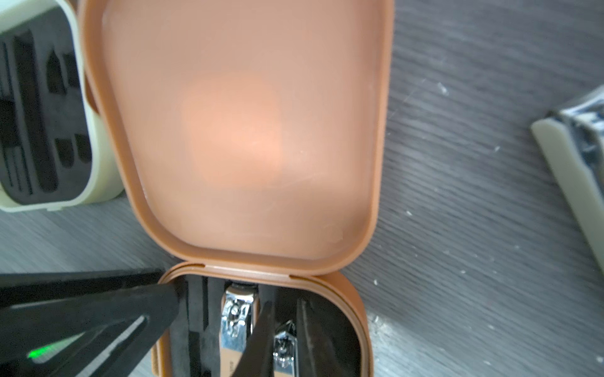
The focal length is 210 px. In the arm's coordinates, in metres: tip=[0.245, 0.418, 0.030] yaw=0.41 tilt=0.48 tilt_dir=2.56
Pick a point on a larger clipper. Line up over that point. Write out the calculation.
Larger clipper: at (236, 316)
Spot straight below the gripper: (296, 310)
Gap right in the picture ≈ -0.026 m
Gap up in the picture ≈ -0.002 m
Picture right, in the arm's axes = (cos(yaw), sin(yaw)) = (cos(0.41), sin(0.41)) = (0.917, 0.399)
Picture up, in the arm's axes = (-sin(yaw), cos(yaw)) = (-0.399, 0.917)
Move = gap right * picture right + gap up * picture up = -0.026 * (0.917, 0.399) + (-0.002) * (-0.399, 0.917) = (-0.023, -0.012) m
Target = tip + move = (0.245, 0.418) + (-0.023, -0.012) = (0.222, 0.406) m
Length of the move = sqrt((-0.023)^2 + (-0.012)^2) = 0.026 m
Lined up before moving (within 0.02 m)? 0.026 >= 0.02, so no
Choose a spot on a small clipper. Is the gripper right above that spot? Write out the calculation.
Small clipper: at (283, 349)
Spot straight below the gripper: (296, 310)
Gap right in the picture ≈ -0.004 m
Gap up in the picture ≈ -0.015 m
Picture right, in the arm's axes = (cos(yaw), sin(yaw)) = (cos(0.41), sin(0.41)) = (0.917, 0.399)
Picture up, in the arm's axes = (-sin(yaw), cos(yaw)) = (-0.399, 0.917)
Move = gap right * picture right + gap up * picture up = -0.004 * (0.917, 0.399) + (-0.015) * (-0.399, 0.917) = (0.002, -0.015) m
Target = tip + move = (0.245, 0.418) + (0.002, -0.015) = (0.247, 0.403) m
Length of the move = sqrt(0.002^2 + (-0.015)^2) = 0.015 m
Lined up (within 0.02 m)? 0.015 < 0.02, so yes
